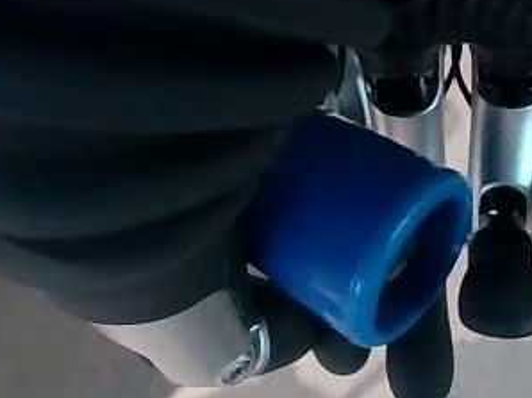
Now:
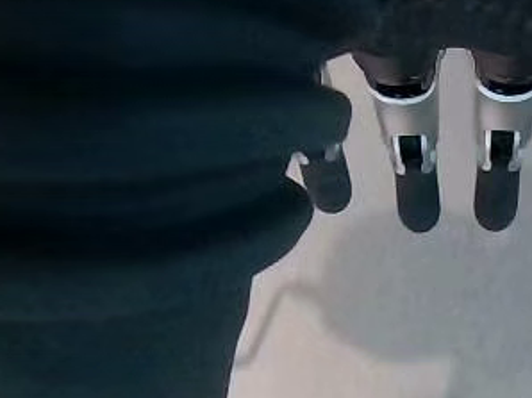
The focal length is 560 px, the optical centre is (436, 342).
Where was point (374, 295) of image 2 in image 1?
[520, 375]
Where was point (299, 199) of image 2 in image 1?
on the gripper
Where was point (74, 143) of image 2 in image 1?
on the gripper
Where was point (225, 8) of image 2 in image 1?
on the gripper
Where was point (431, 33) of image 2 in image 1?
on the gripper
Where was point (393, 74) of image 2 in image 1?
on the gripper
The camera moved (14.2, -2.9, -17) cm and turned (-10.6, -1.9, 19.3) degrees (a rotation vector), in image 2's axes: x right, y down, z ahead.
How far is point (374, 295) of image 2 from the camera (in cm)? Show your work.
Same point in image 1: (520, 375)
Lens distortion: small
Corrected for the turn = (520, 375) rotated by (10.6, 1.9, -19.3) degrees = (529, 239)
Shift in x = 529 - 374 = 155 px
Pixels from centre = 529 - 436 = 93 px
Depth = (focal length · move right - pixels from centre · move ahead) / shift = (560 · 14.2 - 93 · (-17)) / 155 = (7952 - (-1581)) / 155 = 9533 / 155 = 61.5 cm
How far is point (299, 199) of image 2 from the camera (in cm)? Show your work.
Same point in image 1: it moves with the camera, so can't triangulate
Depth ≈ 7.5 cm
